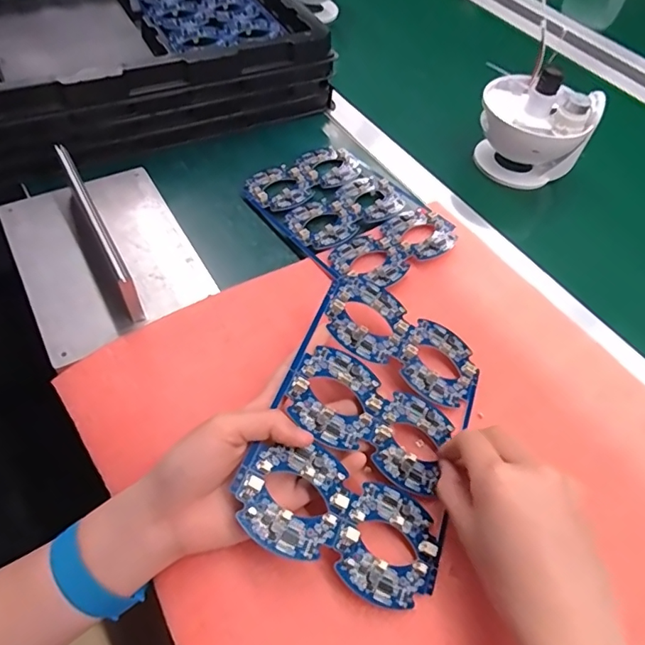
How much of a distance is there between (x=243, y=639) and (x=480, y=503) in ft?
0.513

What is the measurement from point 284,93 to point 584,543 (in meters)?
0.520

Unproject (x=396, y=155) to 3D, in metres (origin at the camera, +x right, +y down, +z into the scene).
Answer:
(0.312, -0.710, 2.072)

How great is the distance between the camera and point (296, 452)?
0.303m

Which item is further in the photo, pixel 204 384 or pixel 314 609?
pixel 204 384

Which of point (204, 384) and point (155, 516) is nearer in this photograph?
point (155, 516)

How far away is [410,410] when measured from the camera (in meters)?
0.349

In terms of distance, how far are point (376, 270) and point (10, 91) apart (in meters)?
0.364

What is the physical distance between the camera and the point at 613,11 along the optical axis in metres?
1.056

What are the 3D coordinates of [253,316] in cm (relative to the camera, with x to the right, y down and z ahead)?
(-5.7, -0.5, 40.2)

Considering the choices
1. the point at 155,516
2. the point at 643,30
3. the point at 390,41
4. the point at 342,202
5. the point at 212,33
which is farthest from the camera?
the point at 643,30

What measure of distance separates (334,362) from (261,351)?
75 millimetres

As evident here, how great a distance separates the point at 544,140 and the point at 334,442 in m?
0.395

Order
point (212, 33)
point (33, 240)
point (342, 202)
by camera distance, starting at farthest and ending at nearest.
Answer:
point (212, 33)
point (342, 202)
point (33, 240)

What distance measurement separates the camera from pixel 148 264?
1.407 ft

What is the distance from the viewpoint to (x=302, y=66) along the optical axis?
550 millimetres

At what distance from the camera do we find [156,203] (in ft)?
1.586

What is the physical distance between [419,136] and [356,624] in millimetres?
870

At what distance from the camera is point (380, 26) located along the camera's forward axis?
0.847m

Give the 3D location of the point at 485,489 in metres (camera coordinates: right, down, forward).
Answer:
(0.086, 0.088, 0.259)

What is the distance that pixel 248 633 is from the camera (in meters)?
0.281

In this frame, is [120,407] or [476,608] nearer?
[476,608]

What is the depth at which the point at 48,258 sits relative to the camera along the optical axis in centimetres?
42.1
